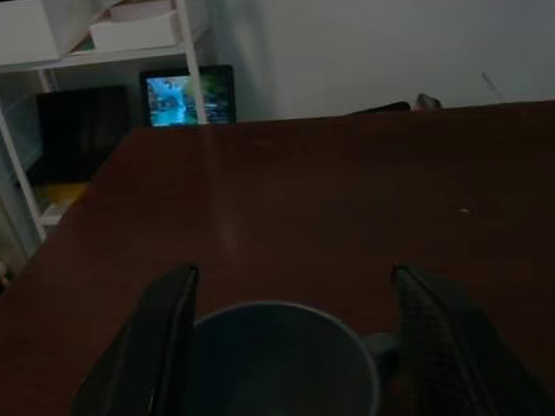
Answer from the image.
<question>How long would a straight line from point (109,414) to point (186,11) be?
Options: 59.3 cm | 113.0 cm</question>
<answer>113.0 cm</answer>
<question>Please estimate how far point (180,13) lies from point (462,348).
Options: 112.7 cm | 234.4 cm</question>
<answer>112.7 cm</answer>
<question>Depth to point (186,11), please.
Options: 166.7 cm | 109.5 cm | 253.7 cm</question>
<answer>109.5 cm</answer>
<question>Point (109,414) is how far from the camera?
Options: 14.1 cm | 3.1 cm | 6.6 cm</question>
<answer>6.6 cm</answer>
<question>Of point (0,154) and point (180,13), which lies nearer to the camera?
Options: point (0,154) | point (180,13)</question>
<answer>point (180,13)</answer>
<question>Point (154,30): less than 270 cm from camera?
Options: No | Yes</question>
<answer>Yes</answer>
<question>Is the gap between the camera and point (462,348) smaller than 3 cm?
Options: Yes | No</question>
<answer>No</answer>
